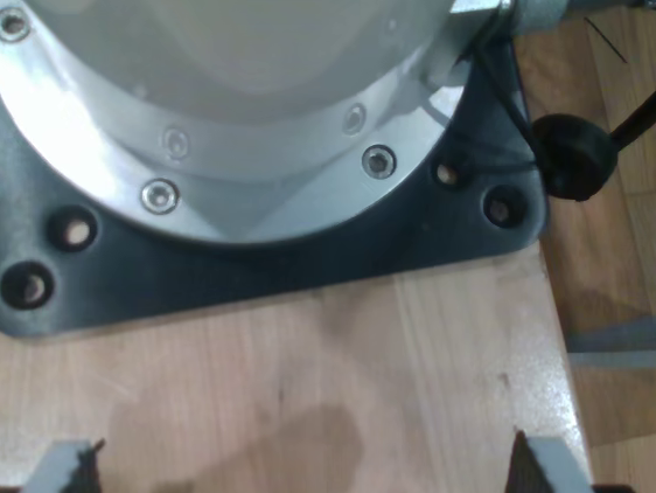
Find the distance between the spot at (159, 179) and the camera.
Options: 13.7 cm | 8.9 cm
13.7 cm
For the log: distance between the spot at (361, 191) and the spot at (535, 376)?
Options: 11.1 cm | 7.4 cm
7.4 cm
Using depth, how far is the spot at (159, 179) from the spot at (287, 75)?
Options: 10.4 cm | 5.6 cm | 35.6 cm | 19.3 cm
5.6 cm
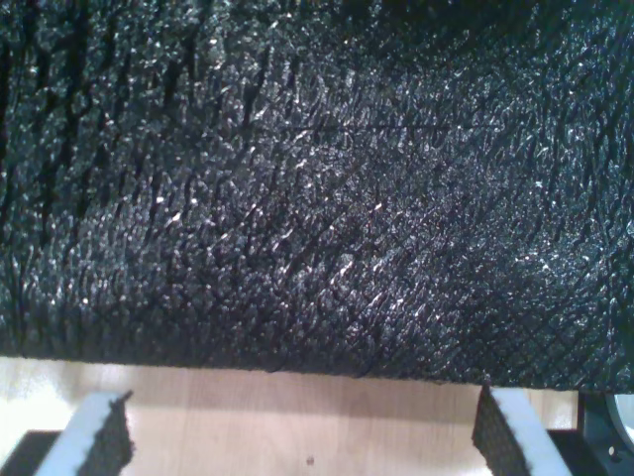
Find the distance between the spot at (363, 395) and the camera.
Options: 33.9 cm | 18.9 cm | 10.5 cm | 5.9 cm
33.9 cm
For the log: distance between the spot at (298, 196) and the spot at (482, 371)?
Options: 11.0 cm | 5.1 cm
11.0 cm
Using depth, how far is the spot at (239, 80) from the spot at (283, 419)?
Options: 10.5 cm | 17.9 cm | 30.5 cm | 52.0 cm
17.9 cm
